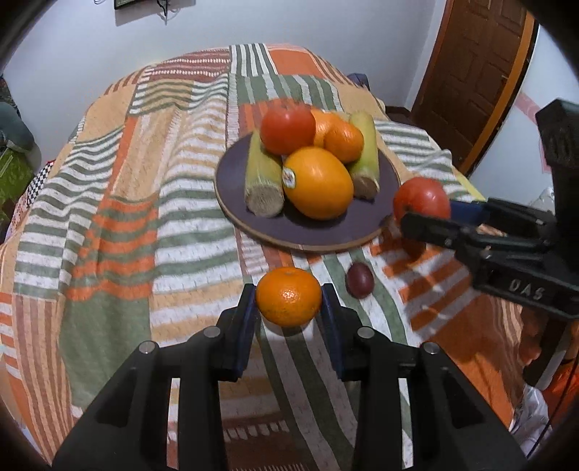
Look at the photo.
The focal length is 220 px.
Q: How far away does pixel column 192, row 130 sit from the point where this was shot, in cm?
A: The depth is 24.7cm.
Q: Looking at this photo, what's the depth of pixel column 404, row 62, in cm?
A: 128.5cm.
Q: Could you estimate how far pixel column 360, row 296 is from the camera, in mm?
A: Around 150mm.
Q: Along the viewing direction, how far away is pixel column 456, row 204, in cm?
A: Maybe 14.1cm.
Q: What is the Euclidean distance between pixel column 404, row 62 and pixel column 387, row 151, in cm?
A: About 188.5cm apart.
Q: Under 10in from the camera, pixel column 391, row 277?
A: yes
